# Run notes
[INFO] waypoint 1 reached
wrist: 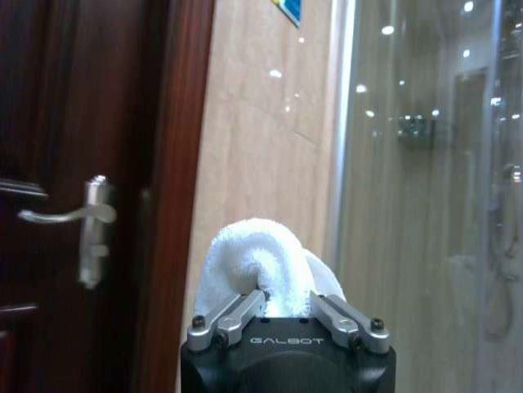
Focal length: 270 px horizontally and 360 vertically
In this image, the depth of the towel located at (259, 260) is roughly 17.1 centimeters.
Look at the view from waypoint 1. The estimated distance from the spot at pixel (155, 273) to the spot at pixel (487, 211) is 74.9 centimeters.
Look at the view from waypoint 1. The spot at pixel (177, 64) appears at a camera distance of 49.0 centimeters.
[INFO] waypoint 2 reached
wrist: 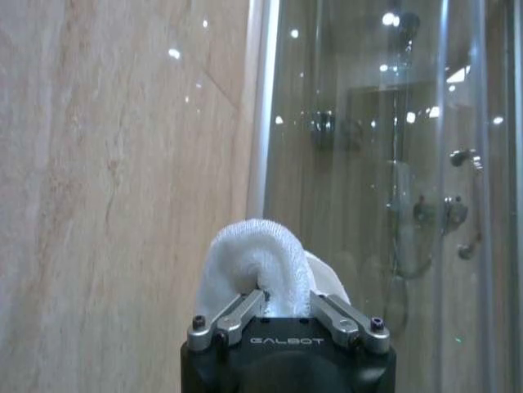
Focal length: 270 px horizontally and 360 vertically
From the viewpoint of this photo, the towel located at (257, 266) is 17.2 centimeters away.
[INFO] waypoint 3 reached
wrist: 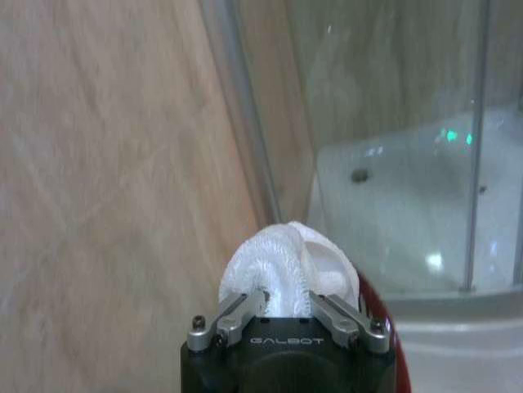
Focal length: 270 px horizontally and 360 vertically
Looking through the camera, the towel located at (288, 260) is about 16.3 centimeters away.
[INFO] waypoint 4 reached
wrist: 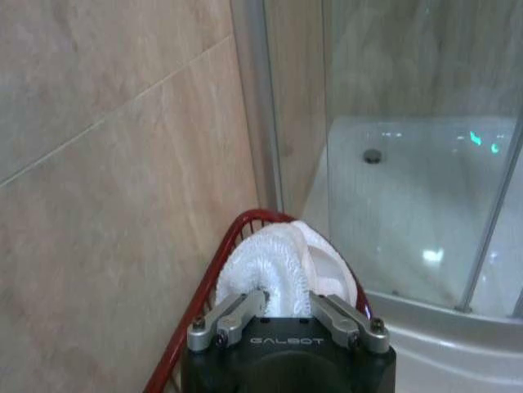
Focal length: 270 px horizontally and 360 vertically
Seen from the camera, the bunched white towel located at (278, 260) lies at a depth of 16.5 centimeters.
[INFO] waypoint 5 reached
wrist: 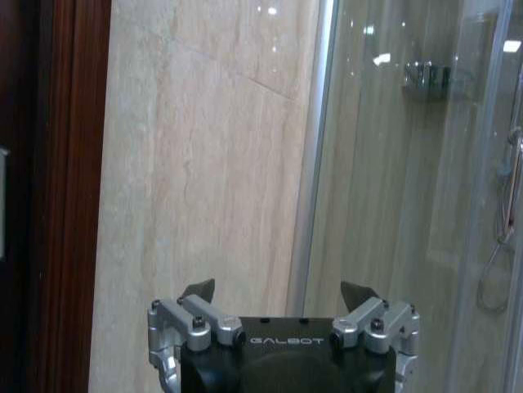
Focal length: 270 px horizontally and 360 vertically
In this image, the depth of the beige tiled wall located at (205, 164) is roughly 55.6 centimeters.
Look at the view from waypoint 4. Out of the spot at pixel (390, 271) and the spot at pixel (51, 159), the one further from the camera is the spot at pixel (390, 271).
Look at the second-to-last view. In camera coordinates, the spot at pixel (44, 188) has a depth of 22.1 centimeters.
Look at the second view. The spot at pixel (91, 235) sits 29.1 centimeters from the camera.
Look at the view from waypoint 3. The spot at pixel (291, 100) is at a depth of 48.1 centimeters.
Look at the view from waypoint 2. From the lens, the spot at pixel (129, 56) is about 32.1 centimeters away.
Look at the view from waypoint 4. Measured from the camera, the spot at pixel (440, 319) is 55.8 centimeters away.
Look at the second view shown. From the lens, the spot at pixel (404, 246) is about 55.5 centimeters away.
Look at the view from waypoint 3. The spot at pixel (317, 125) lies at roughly 48.8 centimeters from the camera.
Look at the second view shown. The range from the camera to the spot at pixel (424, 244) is 54.0 centimeters.
